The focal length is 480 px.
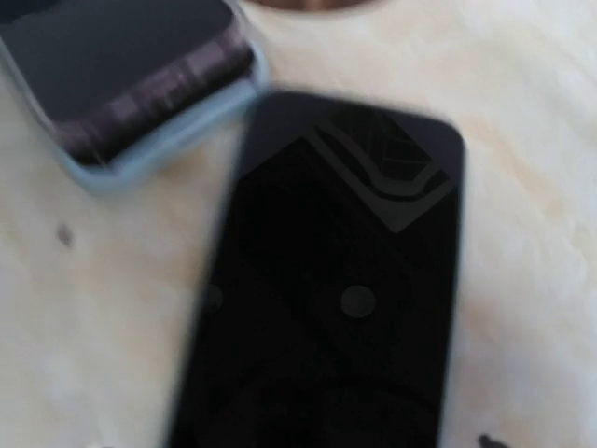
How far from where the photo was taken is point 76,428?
4.67 inches

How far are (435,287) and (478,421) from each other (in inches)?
1.60

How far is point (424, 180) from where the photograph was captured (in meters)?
0.149

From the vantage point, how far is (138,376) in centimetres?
12.5

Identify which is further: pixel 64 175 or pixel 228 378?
pixel 64 175

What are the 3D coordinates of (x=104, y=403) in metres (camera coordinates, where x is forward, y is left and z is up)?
(0.122, 0.052, -0.050)

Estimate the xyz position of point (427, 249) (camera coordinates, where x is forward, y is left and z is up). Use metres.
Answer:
(0.139, -0.040, -0.008)

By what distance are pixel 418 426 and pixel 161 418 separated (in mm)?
69

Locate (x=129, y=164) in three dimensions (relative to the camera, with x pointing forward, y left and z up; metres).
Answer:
(0.140, 0.050, 0.018)

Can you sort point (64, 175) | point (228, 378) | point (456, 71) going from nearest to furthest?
point (228, 378) < point (64, 175) < point (456, 71)

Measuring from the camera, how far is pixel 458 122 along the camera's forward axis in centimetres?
16.2

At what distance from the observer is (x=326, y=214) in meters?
0.142

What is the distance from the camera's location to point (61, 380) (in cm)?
12.4

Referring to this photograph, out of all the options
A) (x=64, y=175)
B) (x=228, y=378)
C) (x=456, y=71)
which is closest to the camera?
(x=228, y=378)

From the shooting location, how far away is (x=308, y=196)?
0.473 ft

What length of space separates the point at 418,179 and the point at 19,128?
140mm

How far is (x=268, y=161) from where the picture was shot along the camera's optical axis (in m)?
0.149

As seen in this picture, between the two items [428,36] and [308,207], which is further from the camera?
[428,36]

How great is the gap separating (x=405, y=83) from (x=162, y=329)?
4.67 inches

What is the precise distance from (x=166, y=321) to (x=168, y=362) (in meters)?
0.012

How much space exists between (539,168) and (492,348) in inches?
2.67

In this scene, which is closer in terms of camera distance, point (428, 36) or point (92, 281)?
point (92, 281)

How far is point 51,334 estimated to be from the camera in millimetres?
128
